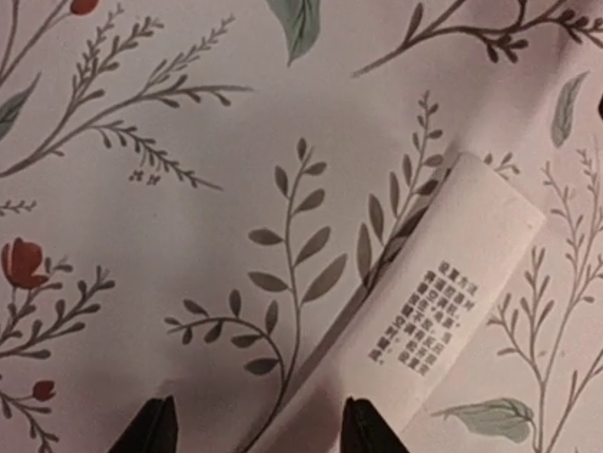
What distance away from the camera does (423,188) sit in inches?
4.34

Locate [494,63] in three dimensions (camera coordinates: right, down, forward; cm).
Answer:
(4.9, -3.9, 11.1)

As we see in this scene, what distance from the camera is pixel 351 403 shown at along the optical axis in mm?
94

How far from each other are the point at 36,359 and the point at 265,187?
0.067m

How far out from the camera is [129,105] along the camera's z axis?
99 mm

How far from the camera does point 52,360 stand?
100 millimetres

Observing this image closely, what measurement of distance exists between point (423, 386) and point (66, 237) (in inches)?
3.54

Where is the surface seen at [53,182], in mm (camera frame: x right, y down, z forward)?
(-54, -9, 97)

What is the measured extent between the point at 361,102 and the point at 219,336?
0.199 feet

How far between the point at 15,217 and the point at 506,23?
0.129m

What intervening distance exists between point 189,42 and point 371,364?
0.084 m

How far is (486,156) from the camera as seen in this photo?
0.112 meters

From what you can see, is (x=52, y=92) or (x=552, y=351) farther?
(x=552, y=351)

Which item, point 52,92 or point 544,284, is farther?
point 544,284

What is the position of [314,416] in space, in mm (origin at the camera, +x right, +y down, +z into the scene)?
(4, 45, 110)

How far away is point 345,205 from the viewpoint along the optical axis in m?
0.107

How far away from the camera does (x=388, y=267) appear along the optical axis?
4.31 inches

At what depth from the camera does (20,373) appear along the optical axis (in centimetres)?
9.9

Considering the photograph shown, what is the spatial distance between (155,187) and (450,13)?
81 mm

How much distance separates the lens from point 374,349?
110 mm
